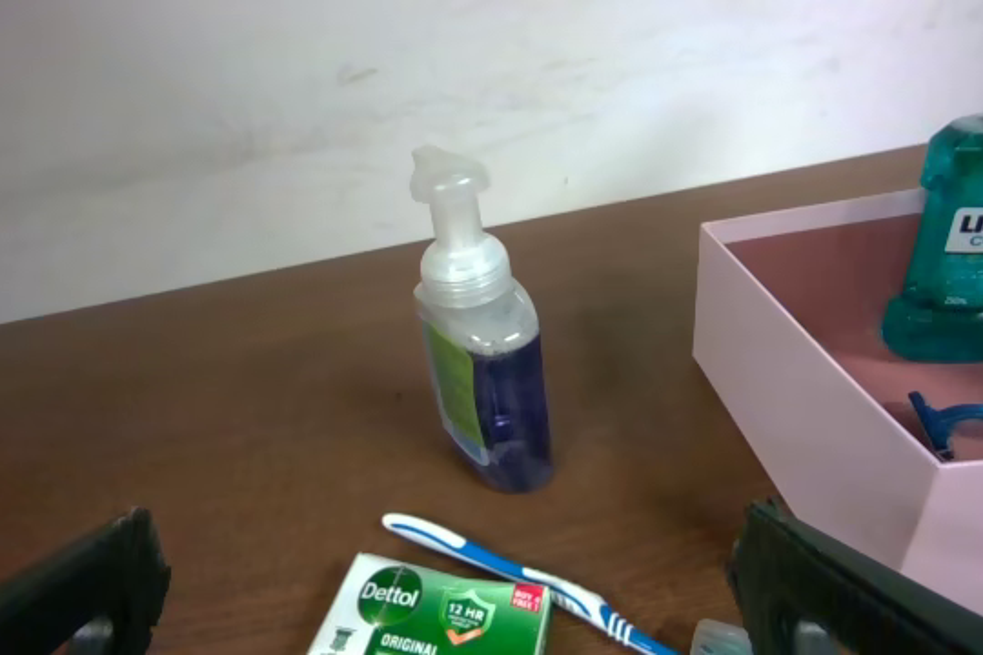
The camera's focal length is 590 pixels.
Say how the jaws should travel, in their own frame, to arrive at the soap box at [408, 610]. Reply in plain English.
In the end effector's own frame, reaching the soap box at [408, 610] takes a move of 0.7 inches to the left, 5.2 inches down and 3.6 inches forward.
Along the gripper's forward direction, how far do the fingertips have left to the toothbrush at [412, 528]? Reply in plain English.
In the pointing direction, the distance still to close between the jaws and the toothbrush at [412, 528] is 6.0 inches.
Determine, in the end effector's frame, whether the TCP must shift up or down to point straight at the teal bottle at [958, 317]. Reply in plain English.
In the tool frame, the vertical direction toward the teal bottle at [958, 317] is down.
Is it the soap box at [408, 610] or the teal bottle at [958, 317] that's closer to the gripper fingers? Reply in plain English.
Among the soap box at [408, 610] and the teal bottle at [958, 317], the end effector's fingertips are closer to the soap box.
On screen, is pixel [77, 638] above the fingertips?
No.
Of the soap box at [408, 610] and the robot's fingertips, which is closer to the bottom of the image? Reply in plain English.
The soap box at [408, 610] is nearer the bottom of the image than the robot's fingertips.
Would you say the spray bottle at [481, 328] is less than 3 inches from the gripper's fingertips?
No.
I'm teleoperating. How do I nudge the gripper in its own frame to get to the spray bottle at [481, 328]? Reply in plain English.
Measured from the fingertips in the gripper's own frame, the spray bottle at [481, 328] lies 0.5 inches to the right, 1.7 inches down and 6.5 inches forward.
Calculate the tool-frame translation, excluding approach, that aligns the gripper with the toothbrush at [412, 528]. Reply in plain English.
In the gripper frame, pointing the fingers straight at the toothbrush at [412, 528] calls for a shift of 0.8 inches to the left and 5.8 inches down.
